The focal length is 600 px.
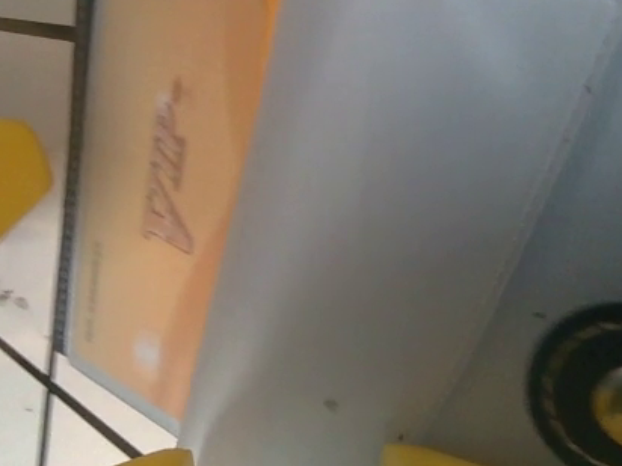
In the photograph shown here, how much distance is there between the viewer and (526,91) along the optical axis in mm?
77

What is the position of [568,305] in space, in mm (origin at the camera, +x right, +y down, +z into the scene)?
(33, 9, 78)

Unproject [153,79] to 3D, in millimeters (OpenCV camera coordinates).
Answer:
(-32, -31, 121)

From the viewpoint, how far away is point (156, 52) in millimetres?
121

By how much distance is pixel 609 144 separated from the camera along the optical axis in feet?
0.244

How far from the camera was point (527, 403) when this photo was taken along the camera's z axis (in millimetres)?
81

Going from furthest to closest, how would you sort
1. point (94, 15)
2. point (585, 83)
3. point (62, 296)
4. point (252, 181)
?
1. point (62, 296)
2. point (94, 15)
3. point (252, 181)
4. point (585, 83)

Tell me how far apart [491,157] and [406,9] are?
0.87 inches

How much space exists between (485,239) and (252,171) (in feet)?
0.123

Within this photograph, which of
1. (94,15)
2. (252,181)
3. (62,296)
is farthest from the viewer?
(62,296)

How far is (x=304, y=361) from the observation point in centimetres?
9.2

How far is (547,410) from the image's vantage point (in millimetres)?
80

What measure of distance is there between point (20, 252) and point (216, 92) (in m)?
0.104

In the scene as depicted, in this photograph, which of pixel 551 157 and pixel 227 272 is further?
pixel 227 272

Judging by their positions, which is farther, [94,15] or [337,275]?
[94,15]

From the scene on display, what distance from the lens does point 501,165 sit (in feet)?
0.261

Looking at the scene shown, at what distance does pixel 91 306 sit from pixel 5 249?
6.5 centimetres

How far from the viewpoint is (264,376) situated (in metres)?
0.095

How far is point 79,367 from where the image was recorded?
0.145 m

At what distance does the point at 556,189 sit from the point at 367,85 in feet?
0.092

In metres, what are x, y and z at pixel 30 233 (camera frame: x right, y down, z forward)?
(-0.084, 0.000, 0.174)

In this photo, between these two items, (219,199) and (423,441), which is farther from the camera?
(219,199)
